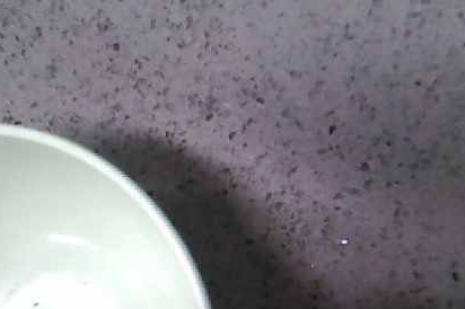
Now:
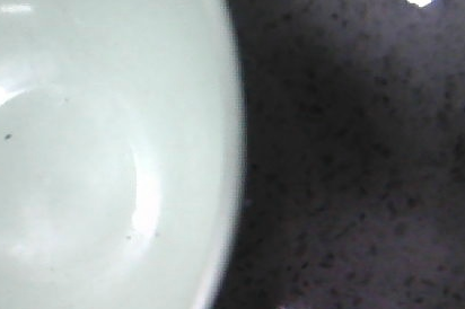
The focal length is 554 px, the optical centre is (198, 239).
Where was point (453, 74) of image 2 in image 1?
[361, 300]
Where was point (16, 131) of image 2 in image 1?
[42, 300]
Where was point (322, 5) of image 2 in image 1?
[274, 236]
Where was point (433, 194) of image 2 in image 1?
out of view
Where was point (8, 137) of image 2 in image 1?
[35, 303]
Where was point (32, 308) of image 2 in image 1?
out of view
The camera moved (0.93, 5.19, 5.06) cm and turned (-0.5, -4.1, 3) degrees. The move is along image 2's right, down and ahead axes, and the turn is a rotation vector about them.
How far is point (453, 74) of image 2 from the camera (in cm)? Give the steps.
Match in image 1: (361, 300)
Lens distortion: small
With the camera's turn undone = (361, 300) rotated by (0.5, 4.1, -3) degrees = (408, 287)
Disparity in y = 287 − 74 = 213 px
Pixels from centre = 287 − 239 = 48 px
Depth = (focal length × move down − pixels from centre × move ahead) ÷ disparity = (554 × 5.19 − 48 × 5.06) ÷ 213 = (2875.26 − 242.88) ÷ 213 = 2632.38 ÷ 213 = 12.4 cm
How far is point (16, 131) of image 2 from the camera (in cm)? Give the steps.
Match in image 1: (42, 300)
Lens distortion: small
With the camera's turn undone = (42, 300) rotated by (0.5, 4.1, -3) degrees = (87, 301)
Disparity in y = 301 − 131 = 170 px
Pixels from centre = 301 − 239 = 62 px
Depth = (focal length × move down − pixels from centre × move ahead) ÷ disparity = (554 × 5.19 − 62 × 5.06) ÷ 170 = (2875.26 − 313.72) ÷ 170 = 2561.54 ÷ 170 = 15.1 cm
